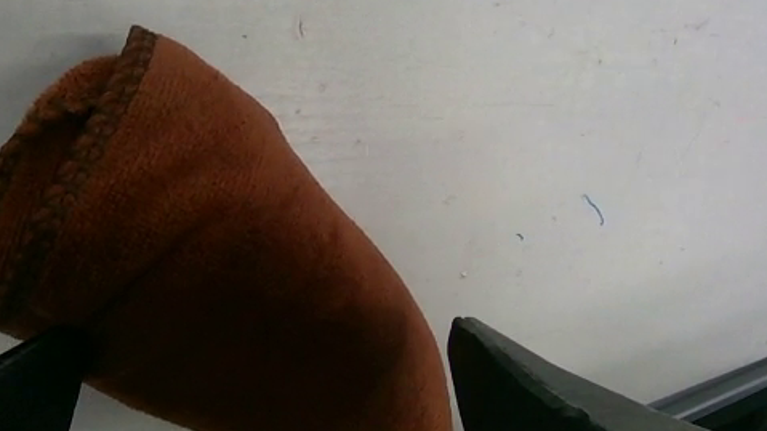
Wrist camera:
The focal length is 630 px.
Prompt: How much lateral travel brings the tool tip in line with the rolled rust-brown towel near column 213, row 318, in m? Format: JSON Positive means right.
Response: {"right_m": -0.010}

